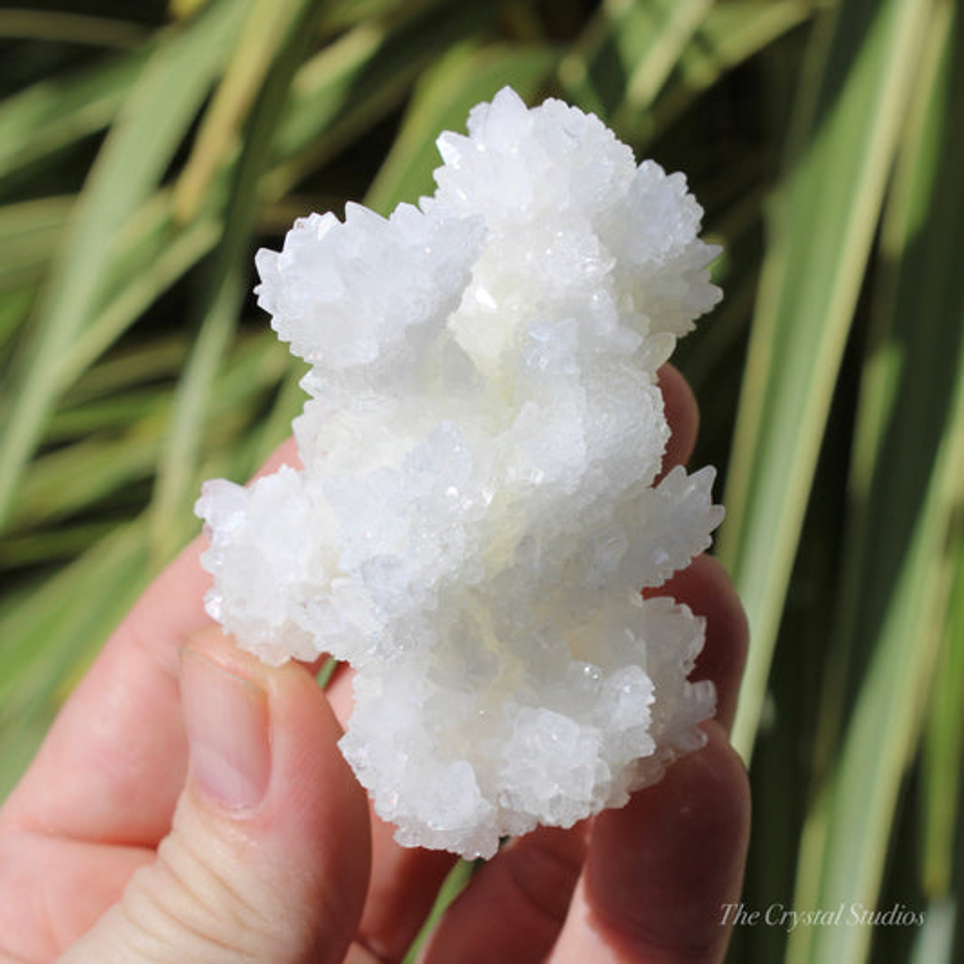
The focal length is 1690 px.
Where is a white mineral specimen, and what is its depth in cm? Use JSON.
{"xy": [485, 480], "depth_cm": 17.0}
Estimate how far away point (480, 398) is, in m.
0.176
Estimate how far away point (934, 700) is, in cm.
25.2
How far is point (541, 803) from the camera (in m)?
0.172
